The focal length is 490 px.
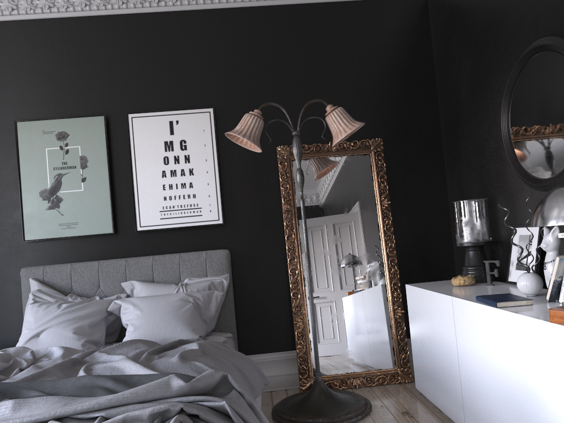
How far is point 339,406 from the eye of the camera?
11.8ft

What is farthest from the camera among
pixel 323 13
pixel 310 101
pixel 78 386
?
pixel 323 13

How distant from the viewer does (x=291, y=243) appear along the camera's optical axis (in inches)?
172

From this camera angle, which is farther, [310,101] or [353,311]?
[353,311]

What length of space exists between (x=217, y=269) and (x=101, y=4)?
261 centimetres

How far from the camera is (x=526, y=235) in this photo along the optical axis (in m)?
3.27

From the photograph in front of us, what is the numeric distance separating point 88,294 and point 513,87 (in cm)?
365

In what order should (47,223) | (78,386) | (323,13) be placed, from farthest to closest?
(323,13) → (47,223) → (78,386)

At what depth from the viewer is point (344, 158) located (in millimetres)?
4496

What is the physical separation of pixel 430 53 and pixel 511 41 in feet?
4.53

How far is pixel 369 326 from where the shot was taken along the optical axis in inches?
170

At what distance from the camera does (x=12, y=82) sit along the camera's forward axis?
14.4 ft

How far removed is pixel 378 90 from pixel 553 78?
1.89 meters

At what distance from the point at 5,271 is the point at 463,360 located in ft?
12.5

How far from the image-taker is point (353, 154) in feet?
14.7

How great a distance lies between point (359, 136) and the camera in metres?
4.55

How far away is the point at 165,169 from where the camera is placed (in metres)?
4.38

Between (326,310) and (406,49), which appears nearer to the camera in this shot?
(326,310)

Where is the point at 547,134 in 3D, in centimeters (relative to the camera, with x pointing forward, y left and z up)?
(296, -161, 53)

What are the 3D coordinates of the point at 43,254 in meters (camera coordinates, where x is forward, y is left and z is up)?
(4.33, 2.11, -0.30)

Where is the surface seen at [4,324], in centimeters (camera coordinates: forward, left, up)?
(428, 244, -91)

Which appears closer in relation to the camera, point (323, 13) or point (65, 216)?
point (65, 216)

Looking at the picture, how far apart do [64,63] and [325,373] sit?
3.62 m
